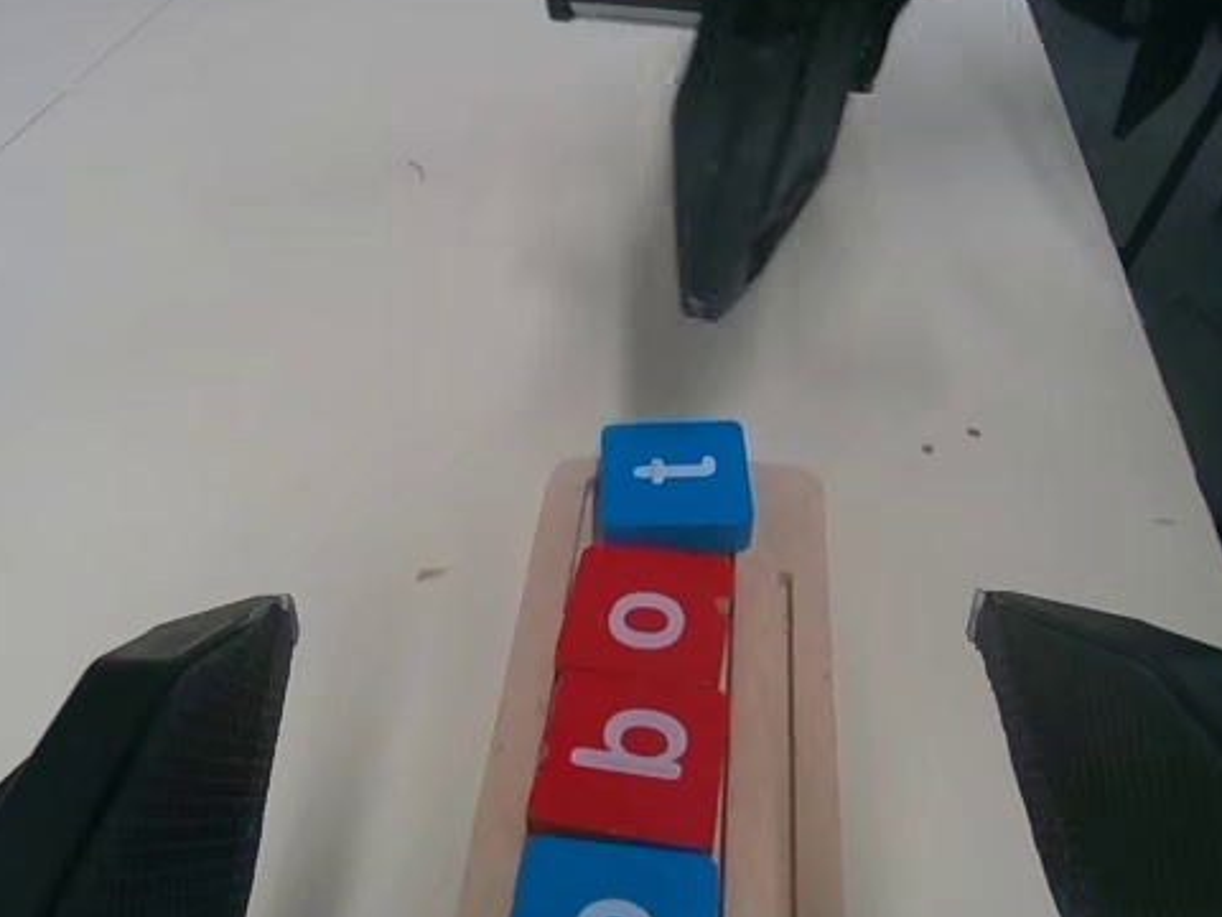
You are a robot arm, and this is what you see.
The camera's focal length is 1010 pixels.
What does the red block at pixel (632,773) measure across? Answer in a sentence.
The width of the red block at pixel (632,773) is 2.9 centimetres.
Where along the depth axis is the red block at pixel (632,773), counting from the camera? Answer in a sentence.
The depth of the red block at pixel (632,773) is 16.7 centimetres.
